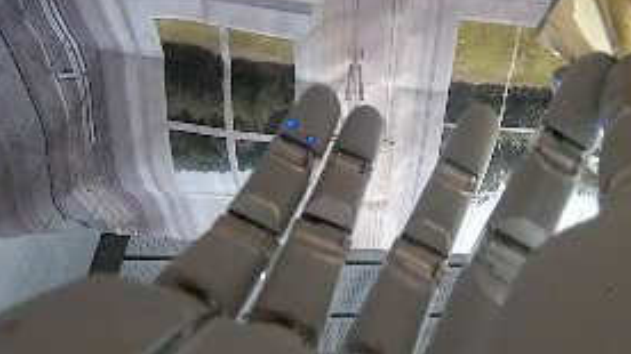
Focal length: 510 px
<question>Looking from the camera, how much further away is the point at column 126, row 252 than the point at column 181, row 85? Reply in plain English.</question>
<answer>My estimate is 39.1 inches.</answer>
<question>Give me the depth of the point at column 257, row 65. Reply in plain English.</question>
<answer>Estimated at 26.2 inches.</answer>
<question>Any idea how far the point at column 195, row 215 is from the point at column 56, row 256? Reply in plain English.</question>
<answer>Around 30.2 inches, point to point.</answer>
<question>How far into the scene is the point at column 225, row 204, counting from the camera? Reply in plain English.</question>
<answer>Looks like 32.1 inches.</answer>
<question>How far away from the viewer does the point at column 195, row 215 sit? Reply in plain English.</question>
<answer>Depth: 33.4 inches.</answer>
